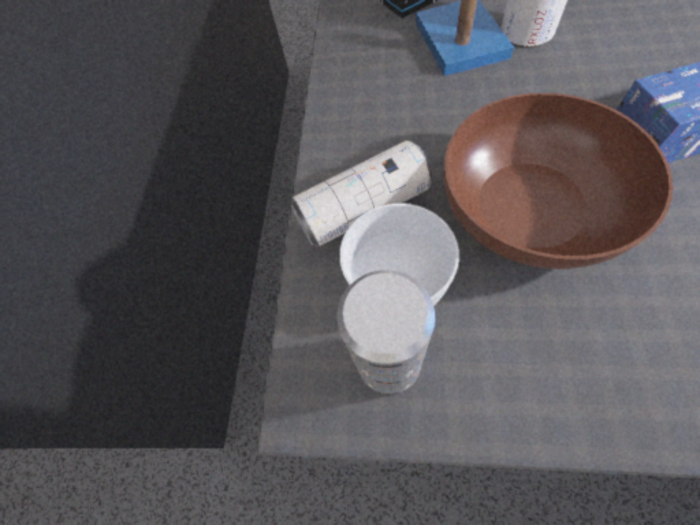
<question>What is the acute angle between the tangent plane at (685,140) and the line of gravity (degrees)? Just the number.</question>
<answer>0</answer>
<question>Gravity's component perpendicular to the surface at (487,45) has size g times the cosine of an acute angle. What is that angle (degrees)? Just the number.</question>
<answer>2</answer>
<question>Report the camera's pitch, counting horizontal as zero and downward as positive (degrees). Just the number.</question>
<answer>63</answer>
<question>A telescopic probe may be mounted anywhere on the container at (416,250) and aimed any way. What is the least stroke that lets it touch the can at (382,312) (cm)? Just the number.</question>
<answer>0.9</answer>
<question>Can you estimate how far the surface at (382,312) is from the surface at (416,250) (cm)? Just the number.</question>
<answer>17.2</answer>
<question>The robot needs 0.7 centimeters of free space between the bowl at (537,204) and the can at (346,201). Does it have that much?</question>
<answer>yes</answer>
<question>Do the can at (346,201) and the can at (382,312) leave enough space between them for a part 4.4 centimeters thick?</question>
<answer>yes</answer>
